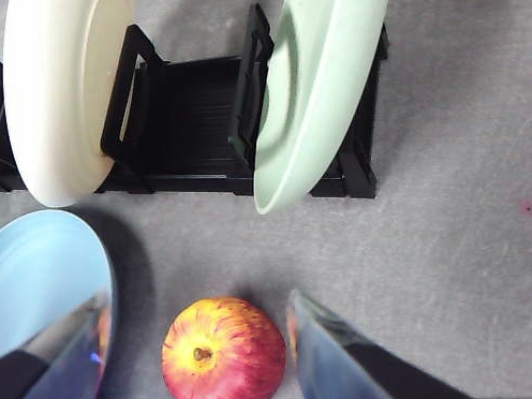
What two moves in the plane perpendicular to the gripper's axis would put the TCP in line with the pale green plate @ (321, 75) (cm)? The in-plane displacement from the gripper axis to the pale green plate @ (321, 75) amounts to 5 cm to the right and 5 cm up.
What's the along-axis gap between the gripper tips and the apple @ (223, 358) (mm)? That'd be 105 mm.
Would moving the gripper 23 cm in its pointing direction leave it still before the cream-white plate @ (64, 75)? no
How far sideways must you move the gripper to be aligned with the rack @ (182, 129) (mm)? 14 mm to the left, approximately.
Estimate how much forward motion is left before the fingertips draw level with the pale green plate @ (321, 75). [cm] The pale green plate @ (321, 75): 8 cm.
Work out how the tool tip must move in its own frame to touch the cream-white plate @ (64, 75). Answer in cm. It's 7 cm to the left, 5 cm up and 16 cm forward in the gripper's frame.
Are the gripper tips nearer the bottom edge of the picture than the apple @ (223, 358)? No.
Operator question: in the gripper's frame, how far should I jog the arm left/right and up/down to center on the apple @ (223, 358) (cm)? The sideways and vertical offset from the gripper's axis to the apple @ (223, 358) is 1 cm to the right and 10 cm down.
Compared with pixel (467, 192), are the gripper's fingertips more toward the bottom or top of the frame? The gripper's fingertips are closer to the bottom edge than pixel (467, 192).
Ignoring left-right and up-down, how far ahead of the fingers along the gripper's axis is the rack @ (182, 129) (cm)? Approximately 29 cm.
